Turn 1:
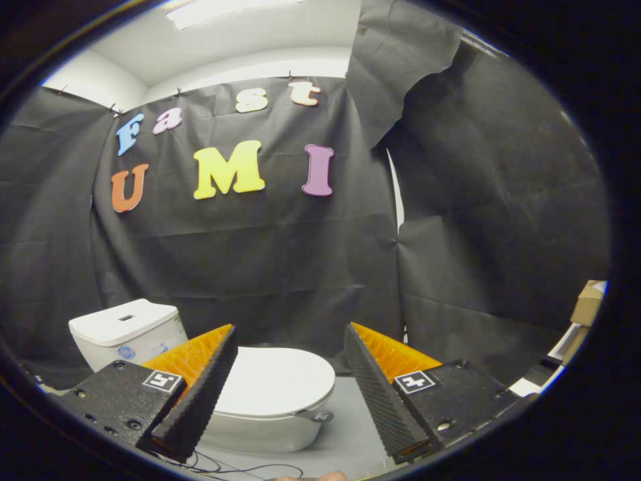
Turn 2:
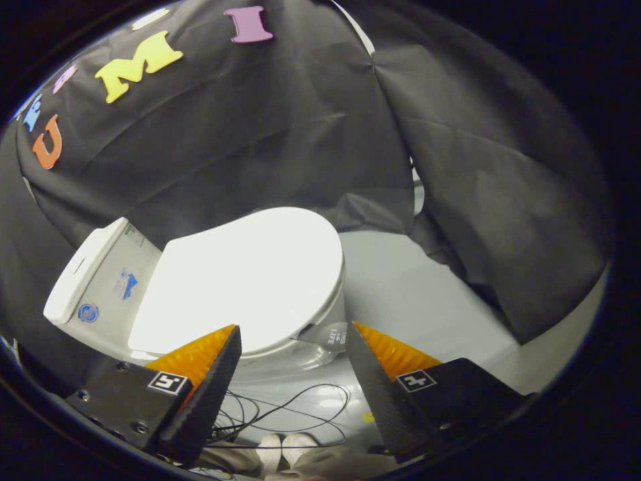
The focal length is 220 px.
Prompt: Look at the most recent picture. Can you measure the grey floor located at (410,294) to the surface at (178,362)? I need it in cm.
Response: 70.9 cm

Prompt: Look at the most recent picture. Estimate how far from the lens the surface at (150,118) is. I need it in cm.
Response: 51.8 cm

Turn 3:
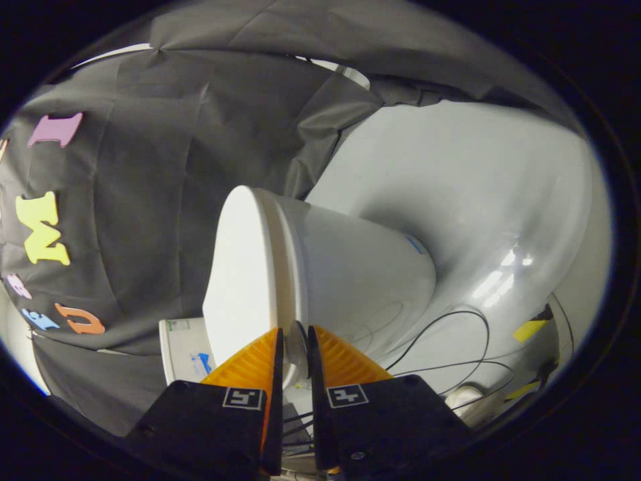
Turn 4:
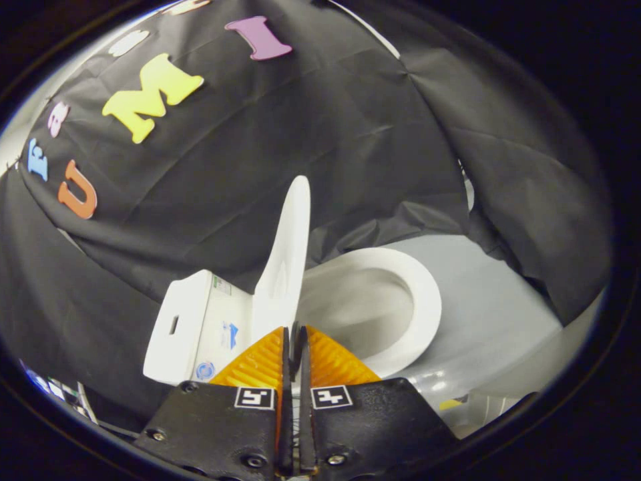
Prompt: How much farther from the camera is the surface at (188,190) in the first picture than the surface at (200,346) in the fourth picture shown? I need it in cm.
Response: 62.6 cm

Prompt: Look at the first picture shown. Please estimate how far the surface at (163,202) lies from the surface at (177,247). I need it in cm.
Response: 31.8 cm

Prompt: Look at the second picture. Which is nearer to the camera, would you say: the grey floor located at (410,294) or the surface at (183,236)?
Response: the grey floor located at (410,294)

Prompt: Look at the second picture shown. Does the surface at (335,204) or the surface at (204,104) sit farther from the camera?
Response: the surface at (335,204)

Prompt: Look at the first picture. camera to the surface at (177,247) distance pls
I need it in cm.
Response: 99.5 cm

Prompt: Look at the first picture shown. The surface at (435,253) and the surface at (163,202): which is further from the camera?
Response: the surface at (163,202)

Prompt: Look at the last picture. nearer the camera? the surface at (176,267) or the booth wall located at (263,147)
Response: the booth wall located at (263,147)

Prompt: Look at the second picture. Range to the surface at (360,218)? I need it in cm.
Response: 105.0 cm

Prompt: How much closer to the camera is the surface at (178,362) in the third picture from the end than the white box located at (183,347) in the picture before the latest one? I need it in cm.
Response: 34.2 cm

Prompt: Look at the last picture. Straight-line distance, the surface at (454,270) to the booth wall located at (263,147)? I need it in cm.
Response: 95.2 cm

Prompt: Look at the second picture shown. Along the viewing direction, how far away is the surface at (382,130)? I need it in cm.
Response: 69.2 cm

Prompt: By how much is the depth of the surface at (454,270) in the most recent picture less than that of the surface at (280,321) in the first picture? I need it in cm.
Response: 33.1 cm

